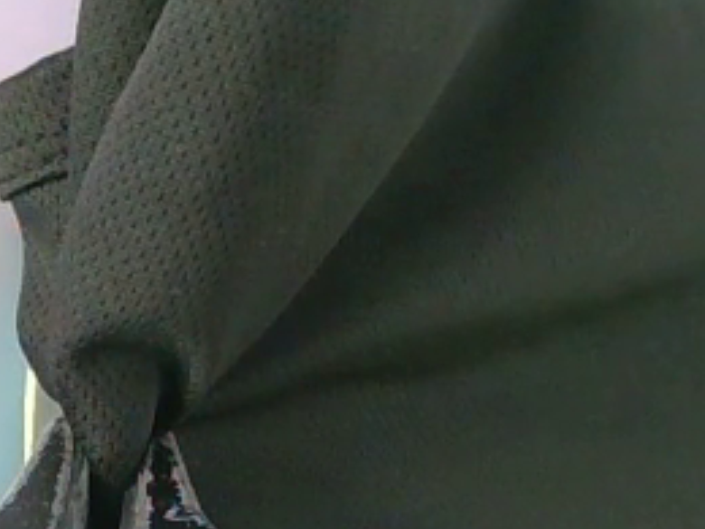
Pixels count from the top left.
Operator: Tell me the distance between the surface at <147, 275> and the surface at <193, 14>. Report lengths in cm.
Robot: 2.9
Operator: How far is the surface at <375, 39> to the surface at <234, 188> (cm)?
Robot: 2.9
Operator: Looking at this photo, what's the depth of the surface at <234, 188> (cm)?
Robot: 11.8
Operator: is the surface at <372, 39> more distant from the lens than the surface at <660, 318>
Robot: no
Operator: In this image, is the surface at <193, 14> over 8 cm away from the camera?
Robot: yes
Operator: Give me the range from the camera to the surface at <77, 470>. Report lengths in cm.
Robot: 11.5
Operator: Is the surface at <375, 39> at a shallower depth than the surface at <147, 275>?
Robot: no
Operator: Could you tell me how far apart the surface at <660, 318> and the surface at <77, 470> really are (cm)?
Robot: 13.4
